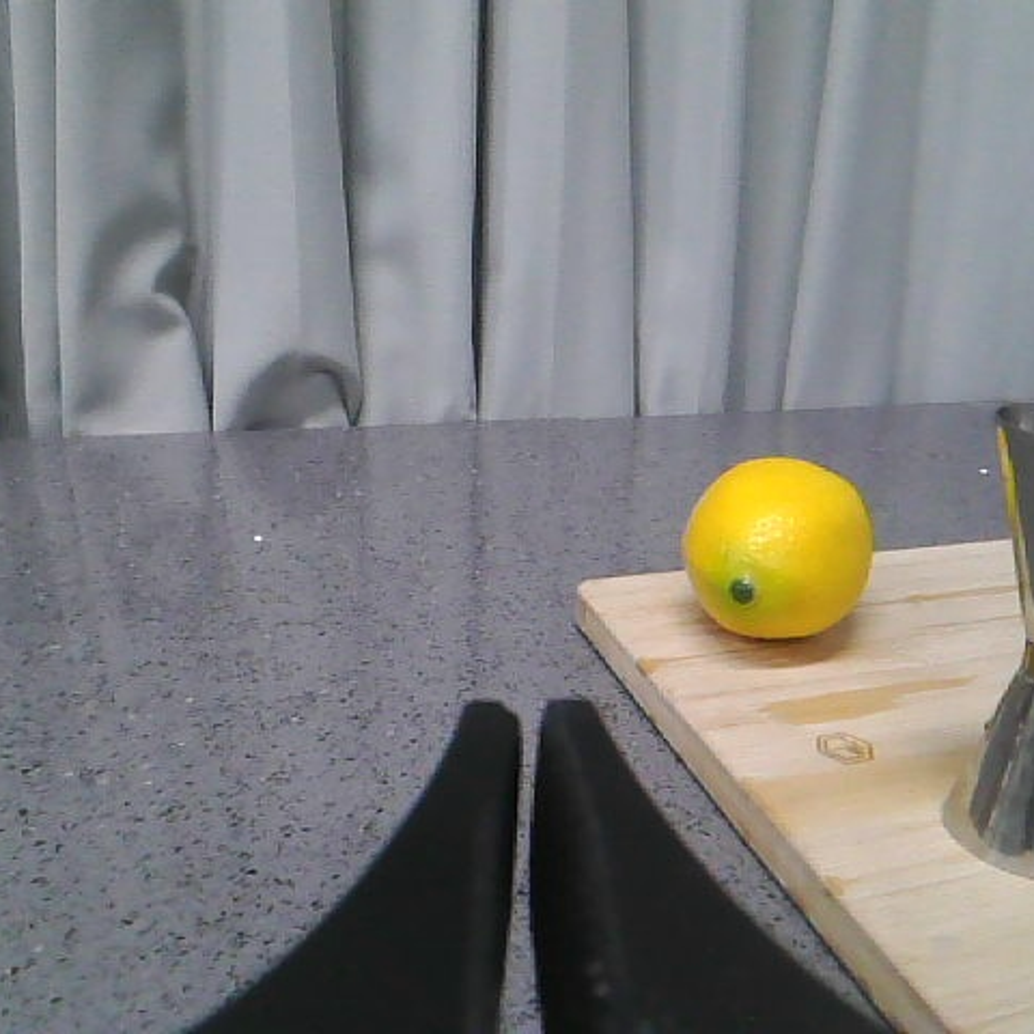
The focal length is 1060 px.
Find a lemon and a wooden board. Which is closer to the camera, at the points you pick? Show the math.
Lemon: at (780, 533), depth ~ 35.8 cm
Wooden board: at (828, 742), depth ~ 32.5 cm
Depths: 32.5 < 35.8
Closer to the camera: wooden board
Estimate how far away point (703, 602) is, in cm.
37.7
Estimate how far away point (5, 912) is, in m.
0.267
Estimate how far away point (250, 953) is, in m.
0.256
